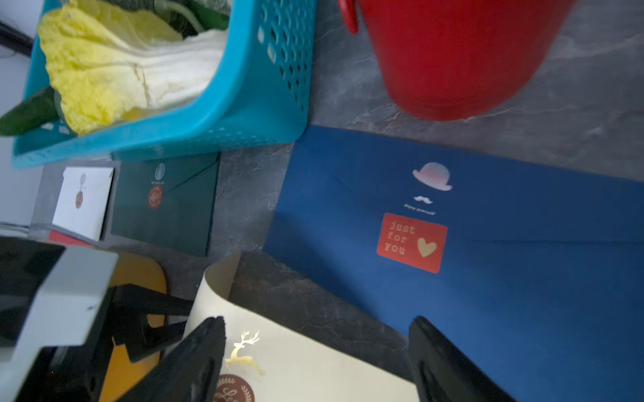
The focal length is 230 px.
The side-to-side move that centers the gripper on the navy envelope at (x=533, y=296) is 0.109 m right.
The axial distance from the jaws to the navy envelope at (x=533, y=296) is 0.019 m.
